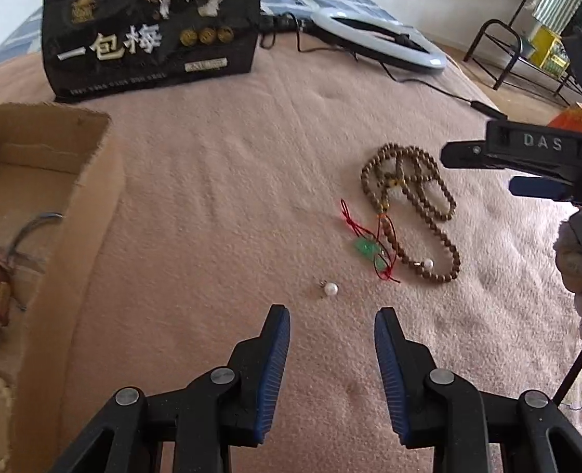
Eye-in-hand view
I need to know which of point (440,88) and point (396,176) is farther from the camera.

Point (440,88)

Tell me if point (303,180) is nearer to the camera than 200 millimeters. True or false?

False

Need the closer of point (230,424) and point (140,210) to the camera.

Point (230,424)

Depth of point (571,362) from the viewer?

~197 millimeters

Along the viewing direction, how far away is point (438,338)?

~198 millimeters

